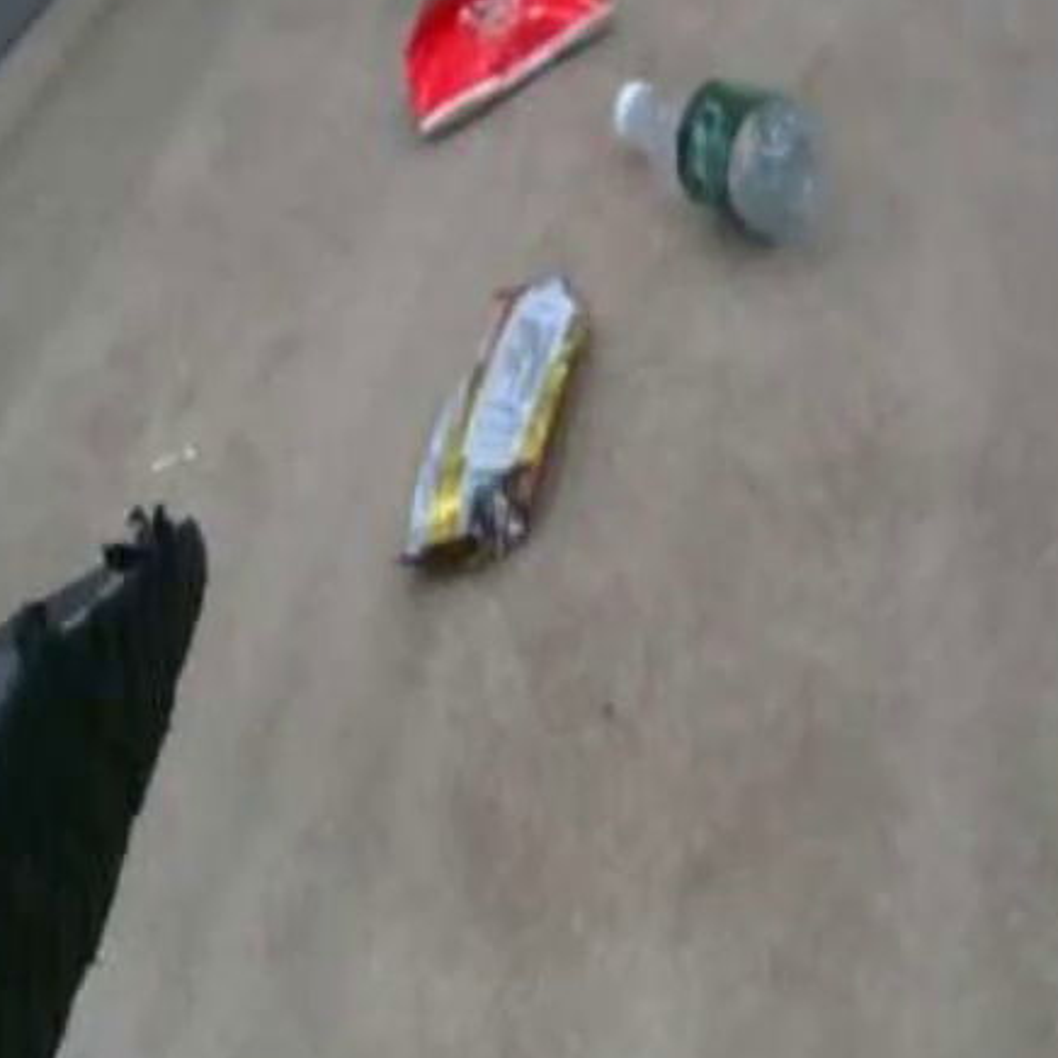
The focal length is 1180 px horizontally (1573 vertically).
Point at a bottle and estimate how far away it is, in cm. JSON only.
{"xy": [726, 146], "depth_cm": 67.2}
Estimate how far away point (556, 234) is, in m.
0.773
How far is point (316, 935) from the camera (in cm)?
51.6
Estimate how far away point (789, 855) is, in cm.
47.9
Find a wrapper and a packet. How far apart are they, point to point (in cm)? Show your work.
Wrapper: pixel (501, 423), depth ≈ 63.5 cm
Packet: pixel (501, 23), depth ≈ 89.7 cm
Difference across the image ≈ 25.5 cm
Depth difference = 89.7 - 63.5 = 26.2 cm
Straight-line distance = √(difference across the image² + depth difference²) = √(25.5² + 26.2²) = 36.6 cm
